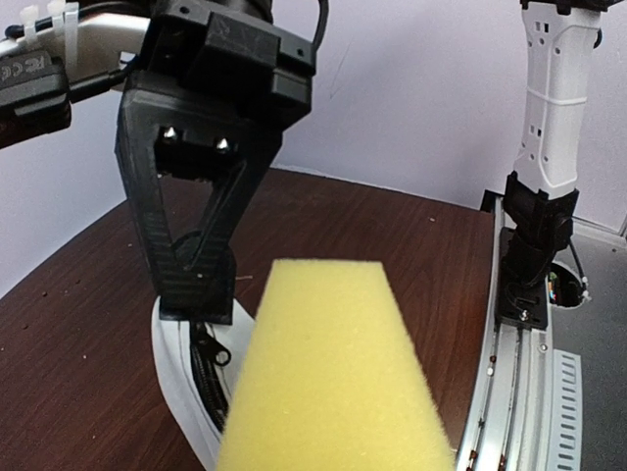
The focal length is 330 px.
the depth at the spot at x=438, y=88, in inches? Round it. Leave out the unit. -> 20
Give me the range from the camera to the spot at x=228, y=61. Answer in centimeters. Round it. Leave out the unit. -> 9
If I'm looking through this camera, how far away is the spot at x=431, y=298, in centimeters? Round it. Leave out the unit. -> 39
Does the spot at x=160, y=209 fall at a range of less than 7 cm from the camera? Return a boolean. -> False
